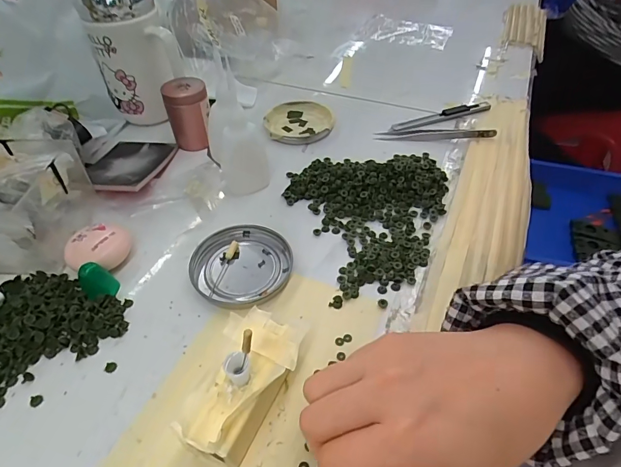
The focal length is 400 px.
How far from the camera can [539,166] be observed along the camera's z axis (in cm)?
102.8

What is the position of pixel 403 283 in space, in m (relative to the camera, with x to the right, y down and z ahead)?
(0.071, 0.039, 0.306)

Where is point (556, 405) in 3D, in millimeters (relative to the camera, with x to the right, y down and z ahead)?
(116, 81, 188)

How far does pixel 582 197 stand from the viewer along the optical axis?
1014 millimetres

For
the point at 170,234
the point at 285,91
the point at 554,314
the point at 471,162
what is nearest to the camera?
the point at 554,314

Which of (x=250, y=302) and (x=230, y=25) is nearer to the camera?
(x=250, y=302)

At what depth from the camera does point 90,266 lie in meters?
0.29

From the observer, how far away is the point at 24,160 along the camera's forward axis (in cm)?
31.6

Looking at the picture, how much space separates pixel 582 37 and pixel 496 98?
2.372ft

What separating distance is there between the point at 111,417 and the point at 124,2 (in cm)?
37.7

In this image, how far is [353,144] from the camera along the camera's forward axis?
458 millimetres

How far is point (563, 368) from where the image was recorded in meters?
0.19

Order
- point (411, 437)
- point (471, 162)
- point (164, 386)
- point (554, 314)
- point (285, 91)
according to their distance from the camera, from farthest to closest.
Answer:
point (285, 91) > point (471, 162) > point (164, 386) > point (554, 314) > point (411, 437)

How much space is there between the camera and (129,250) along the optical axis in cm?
32.7

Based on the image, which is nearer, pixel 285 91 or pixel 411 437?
pixel 411 437

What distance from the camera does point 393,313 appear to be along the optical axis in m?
0.29

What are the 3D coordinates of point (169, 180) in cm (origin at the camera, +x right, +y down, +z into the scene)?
(-13.7, -5.1, 38.7)

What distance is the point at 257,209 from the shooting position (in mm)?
369

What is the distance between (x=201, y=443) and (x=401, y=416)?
0.10 m

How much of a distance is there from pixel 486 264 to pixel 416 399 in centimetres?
17.6

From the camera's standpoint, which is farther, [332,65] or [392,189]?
[332,65]

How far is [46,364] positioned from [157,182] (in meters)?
0.18

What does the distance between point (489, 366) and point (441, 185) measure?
0.22 metres
